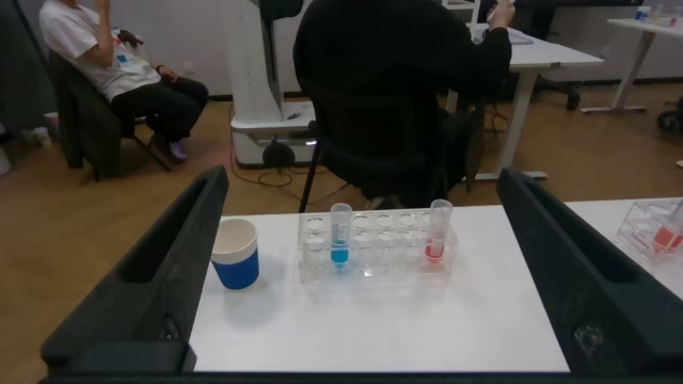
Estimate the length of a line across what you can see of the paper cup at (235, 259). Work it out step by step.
Real size ≈ 10.2 cm
Opposite edges: (235, 220), (235, 289)
Size in pixels = 289 - 220 = 69 px
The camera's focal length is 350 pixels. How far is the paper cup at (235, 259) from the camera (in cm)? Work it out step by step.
Depth = focal length × real size / size in pixels = 350 × 10.2 / 69 = 51.7 cm
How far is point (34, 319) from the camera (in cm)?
132.9
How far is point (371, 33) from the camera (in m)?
0.966
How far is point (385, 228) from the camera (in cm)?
53.8
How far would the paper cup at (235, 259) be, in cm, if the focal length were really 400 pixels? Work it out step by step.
Depth = focal length × real size / size in pixels = 400 × 10.2 / 69 = 59.1 cm
